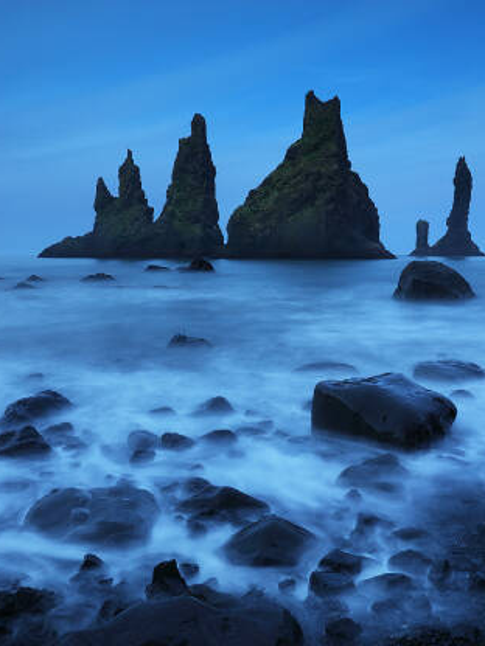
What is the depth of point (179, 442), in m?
4.688
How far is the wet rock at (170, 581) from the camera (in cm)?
262.1
